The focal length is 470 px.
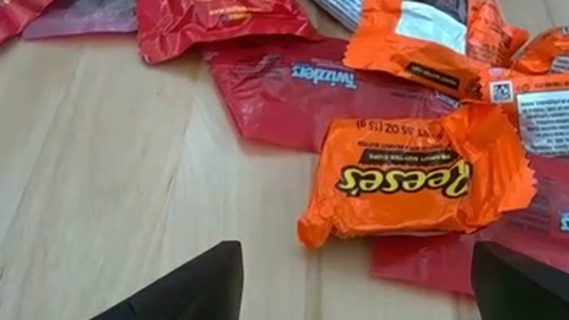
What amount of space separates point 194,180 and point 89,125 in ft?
0.148

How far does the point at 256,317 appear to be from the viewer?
0.456ft

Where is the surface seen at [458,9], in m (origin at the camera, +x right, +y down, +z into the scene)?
(0.070, -0.060, 0.186)

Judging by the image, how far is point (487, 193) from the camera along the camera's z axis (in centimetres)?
13.8

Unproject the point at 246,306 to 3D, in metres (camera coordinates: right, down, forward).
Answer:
(-0.011, 0.044, 0.141)

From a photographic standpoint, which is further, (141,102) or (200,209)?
(141,102)

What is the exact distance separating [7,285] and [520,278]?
138mm

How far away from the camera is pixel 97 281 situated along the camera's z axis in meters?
0.143

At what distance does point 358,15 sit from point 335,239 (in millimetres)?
101

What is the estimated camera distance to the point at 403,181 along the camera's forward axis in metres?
0.150

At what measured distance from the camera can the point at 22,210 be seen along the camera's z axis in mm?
155

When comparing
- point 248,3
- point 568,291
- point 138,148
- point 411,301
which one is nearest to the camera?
point 568,291

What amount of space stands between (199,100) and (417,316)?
4.39 inches

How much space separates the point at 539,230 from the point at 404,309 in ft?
0.177

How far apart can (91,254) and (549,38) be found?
0.630 feet

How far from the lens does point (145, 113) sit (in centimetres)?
18.0

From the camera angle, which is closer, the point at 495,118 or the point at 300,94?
the point at 495,118

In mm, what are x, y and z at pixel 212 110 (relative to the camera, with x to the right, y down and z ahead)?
(-27, -18, 182)

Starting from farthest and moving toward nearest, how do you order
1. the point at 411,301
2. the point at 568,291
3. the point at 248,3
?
the point at 248,3, the point at 411,301, the point at 568,291

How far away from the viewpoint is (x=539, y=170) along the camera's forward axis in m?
0.167

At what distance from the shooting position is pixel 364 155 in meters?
0.156

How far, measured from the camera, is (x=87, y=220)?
0.154 m

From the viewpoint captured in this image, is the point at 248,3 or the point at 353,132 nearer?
the point at 353,132
